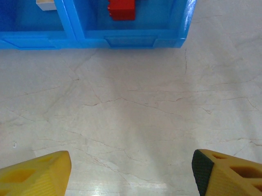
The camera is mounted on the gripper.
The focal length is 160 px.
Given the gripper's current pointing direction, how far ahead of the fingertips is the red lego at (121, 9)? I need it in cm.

21.6

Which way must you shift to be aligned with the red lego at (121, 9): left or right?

left

